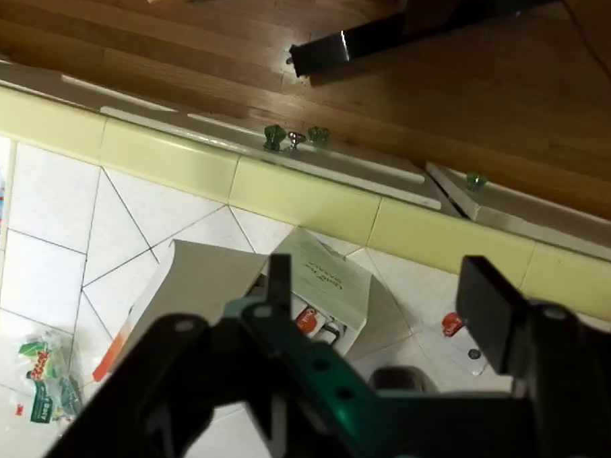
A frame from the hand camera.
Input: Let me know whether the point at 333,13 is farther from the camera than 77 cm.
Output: yep
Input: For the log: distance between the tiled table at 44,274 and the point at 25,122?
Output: around 18.2 cm
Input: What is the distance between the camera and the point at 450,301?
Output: around 51.4 cm
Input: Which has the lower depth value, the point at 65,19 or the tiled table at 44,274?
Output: the tiled table at 44,274
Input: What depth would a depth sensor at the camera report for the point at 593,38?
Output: around 123.5 cm
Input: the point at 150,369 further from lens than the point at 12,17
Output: nope
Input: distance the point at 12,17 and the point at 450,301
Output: around 159.6 cm
